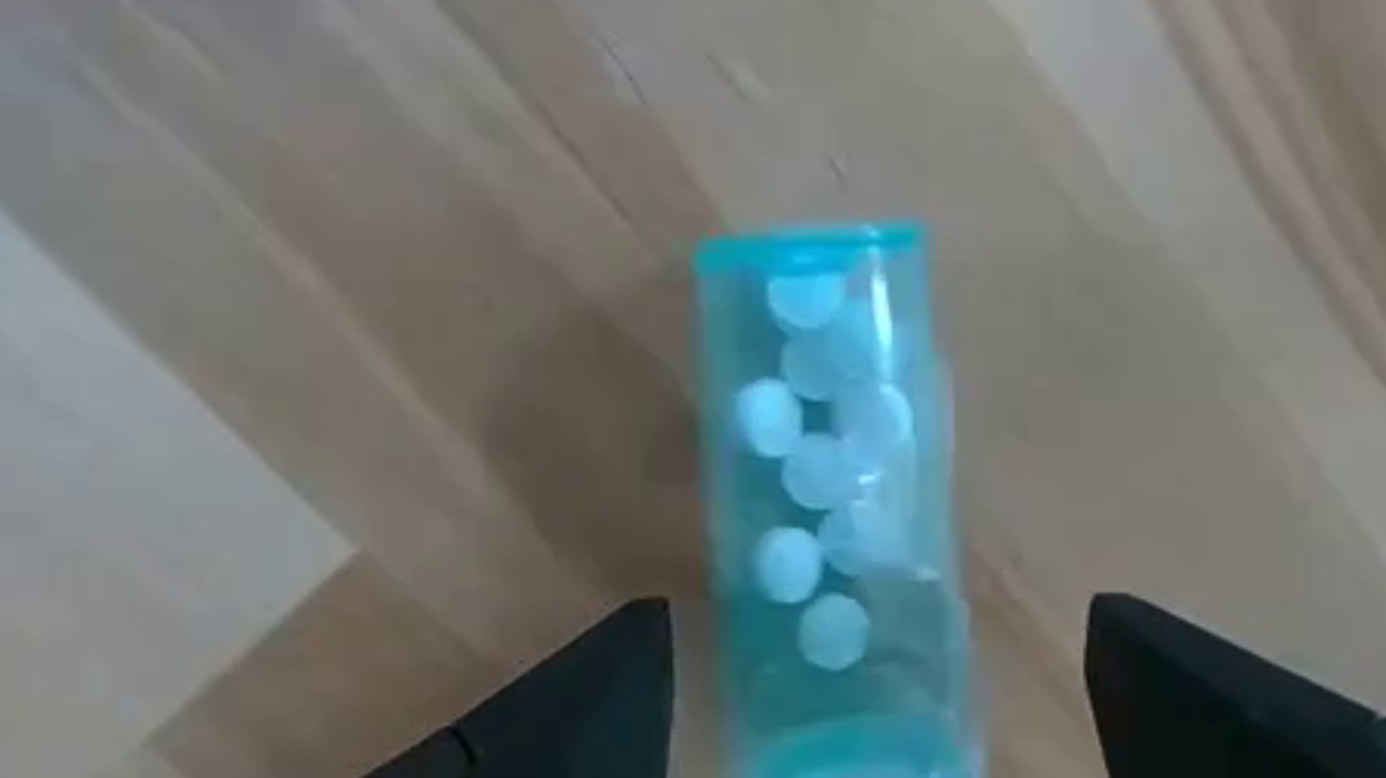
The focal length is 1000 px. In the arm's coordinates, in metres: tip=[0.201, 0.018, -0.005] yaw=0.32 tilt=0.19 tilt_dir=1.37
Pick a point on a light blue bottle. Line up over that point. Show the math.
Light blue bottle: at (834, 634)
Where the gripper would land: (898, 636)
Gap right in the image ≈ -0.008 m
Gap up in the image ≈ 0.004 m
Image right, in the arm's axes = (cos(yaw), sin(yaw)) = (cos(0.32), sin(0.32)) = (0.949, 0.315)
Image up, in the arm's axes = (-sin(yaw), cos(yaw)) = (-0.315, 0.949)
Move = gap right × image right + gap up × image up = -0.008 × (0.949, 0.315) + 0.004 × (-0.315, 0.949) = (-0.009, 0.001) m
Target = tip + move = (0.201, 0.018) + (-0.009, 0.001) = (0.192, 0.019) m
Length of the move = √((-0.009)² + 0.001²) = 0.009 m
Lined up before the move (within 0.02 m)? 0.009 < 0.02, so yes
